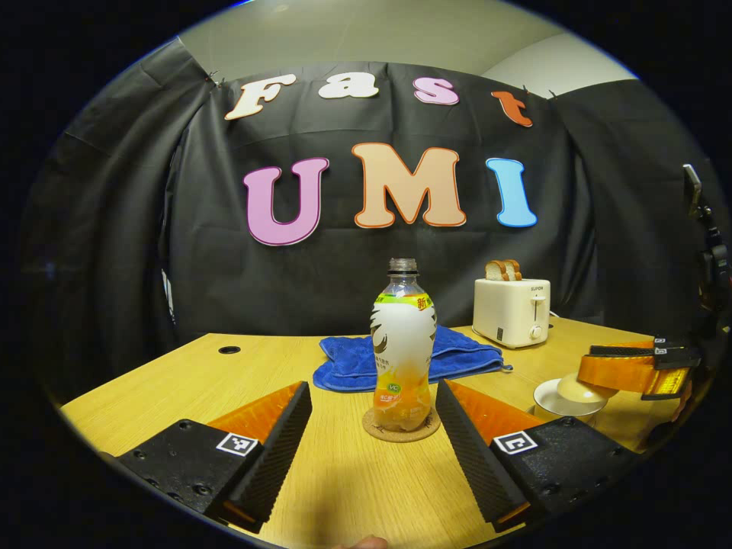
I'm trying to figure out if the coaster at pixel column 401, row 429 or the spot at pixel column 394, row 458 is closer to the camera. Which?
The spot at pixel column 394, row 458
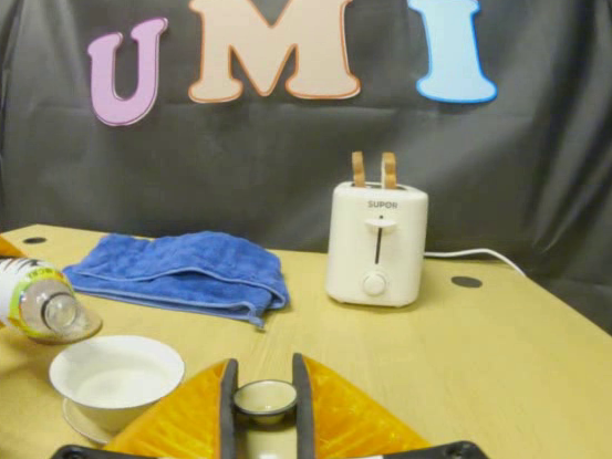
I'm trying to figure out if the spot at pixel column 336, row 76 or the lid at pixel column 266, row 399 is closer to the camera. Which?
The lid at pixel column 266, row 399
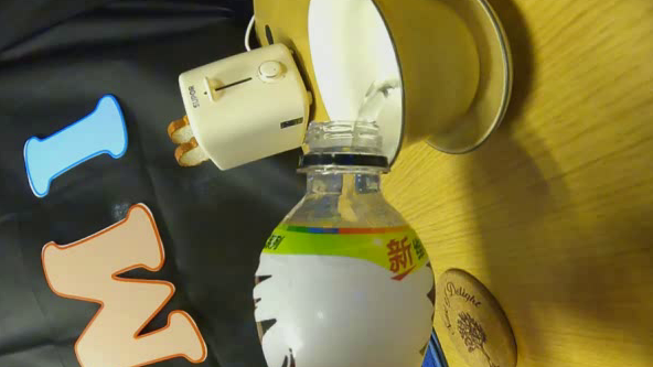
I'm trying to figure out if the spot at pixel column 201, row 95 or the spot at pixel column 249, row 241 is closer to the camera. Which?
The spot at pixel column 201, row 95
